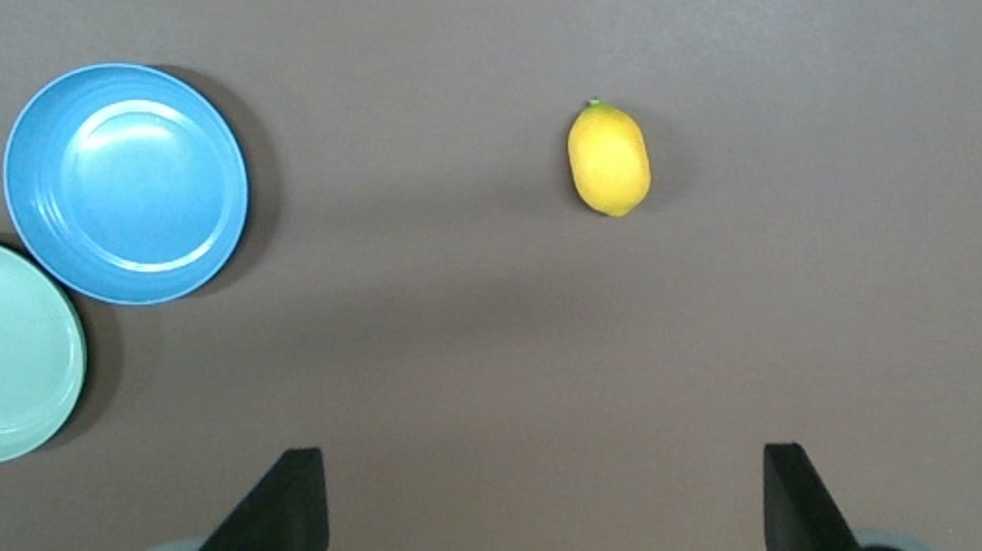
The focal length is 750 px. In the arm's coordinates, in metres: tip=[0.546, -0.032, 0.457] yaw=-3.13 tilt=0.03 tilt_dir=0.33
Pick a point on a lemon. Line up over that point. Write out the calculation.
Lemon: at (611, 166)
Spot straight below the gripper: (593, 196)
Gap right in the image ~ 0.013 m
Gap up in the image ~ 0.023 m
Image right, in the arm's axes = (cos(yaw), sin(yaw)) = (cos(-3.13), sin(-3.13)) = (-1.000, -0.012)
Image up, in the arm's axes = (-sin(yaw), cos(yaw)) = (0.012, -1.000)
Move = gap right * image right + gap up * image up = 0.013 * (-1.000, -0.012) + 0.023 * (0.012, -1.000) = (-0.013, -0.023) m
Target = tip + move = (0.546, -0.032) + (-0.013, -0.023) = (0.533, -0.055) m
Length of the move = sqrt((-0.013)**2 + (-0.023)**2) = 0.026 m
Lined up before moving (within 0.02 m)? 0.026 >= 0.02, so no
